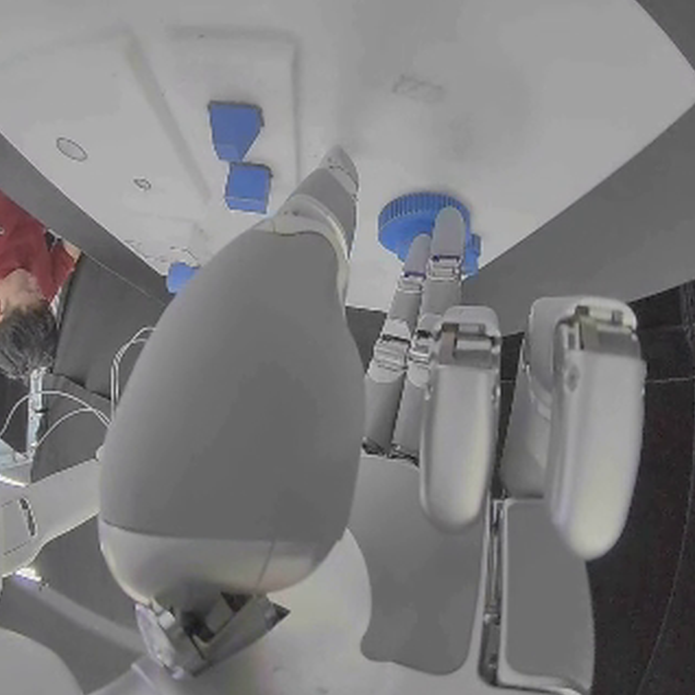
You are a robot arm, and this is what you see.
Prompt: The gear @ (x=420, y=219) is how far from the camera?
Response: Roughly 16.1 centimeters.

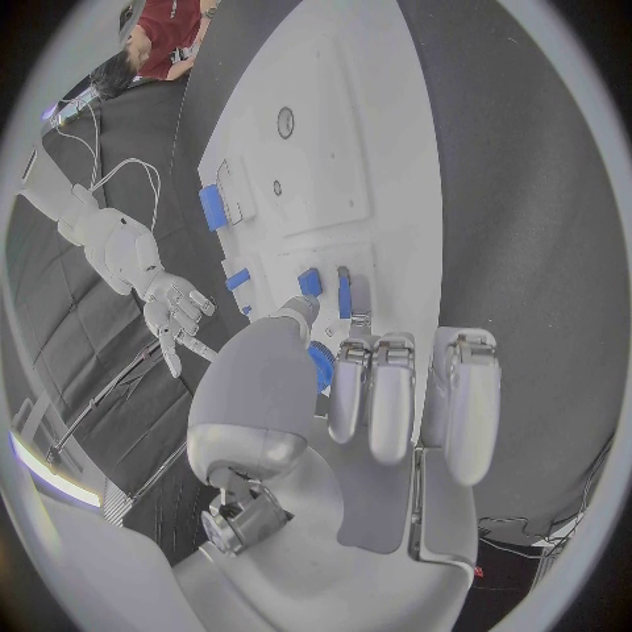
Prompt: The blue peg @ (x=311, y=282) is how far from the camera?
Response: Roughly 16.6 centimeters.

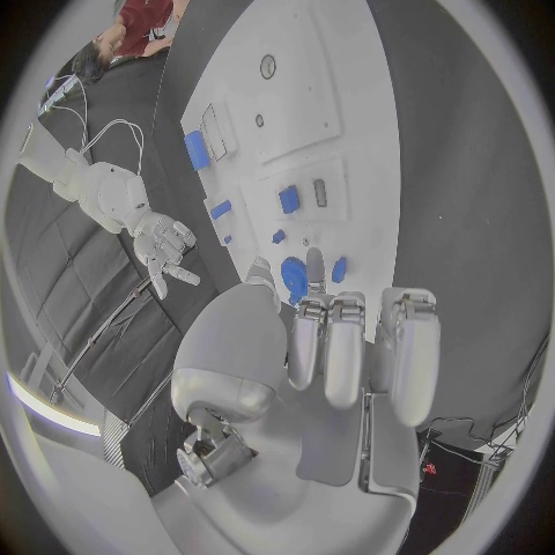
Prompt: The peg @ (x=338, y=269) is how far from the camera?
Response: Roughly 17.4 centimeters.

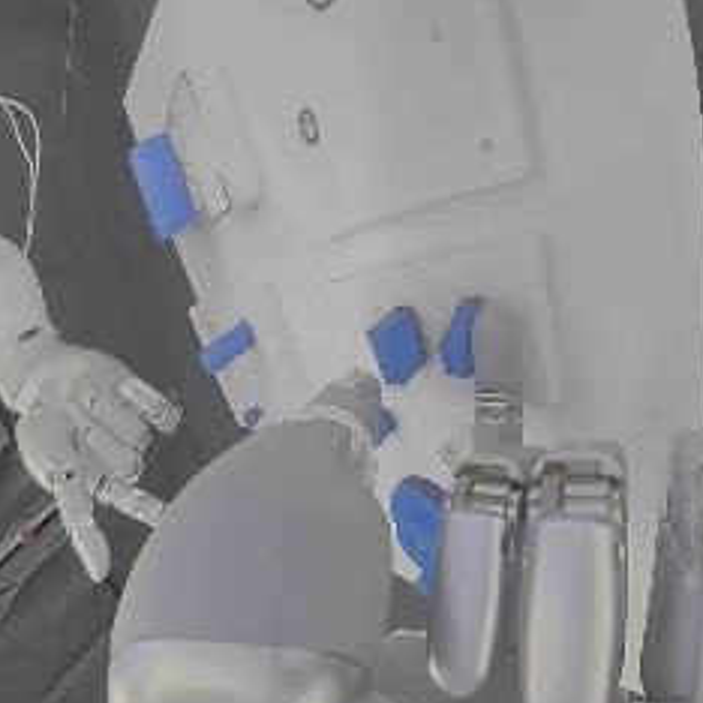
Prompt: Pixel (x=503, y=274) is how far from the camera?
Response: Roughly 13.0 centimeters.

